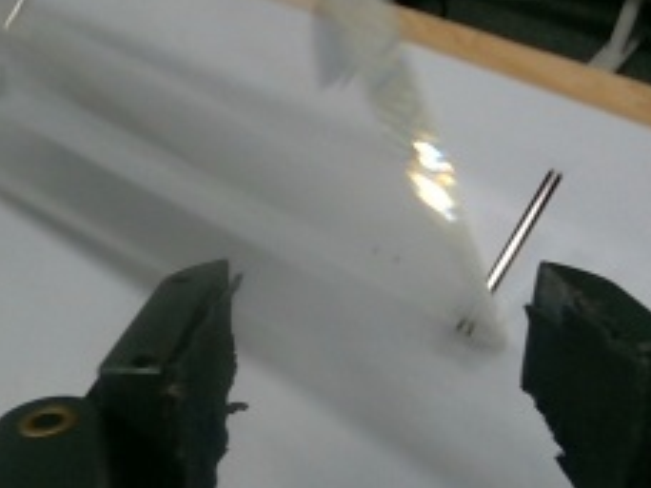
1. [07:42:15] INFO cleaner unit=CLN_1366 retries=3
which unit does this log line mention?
the log line mentions unit CLN_1366.
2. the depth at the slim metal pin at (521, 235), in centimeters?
About 28.9 cm
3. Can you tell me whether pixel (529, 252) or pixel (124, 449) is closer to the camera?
Pixel (124, 449)
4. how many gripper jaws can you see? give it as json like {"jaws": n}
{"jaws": 2}
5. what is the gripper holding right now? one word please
nothing
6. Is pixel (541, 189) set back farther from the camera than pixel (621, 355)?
Yes
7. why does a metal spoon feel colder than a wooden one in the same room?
metal conducts heat away from your hand faster than wood does, so it feels colder even at the same temperature.
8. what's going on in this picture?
two dark, rough-edged gripper jaws are open over a white surface with a thin shiny metal rod and a see-through, plastic-looking piece on it.
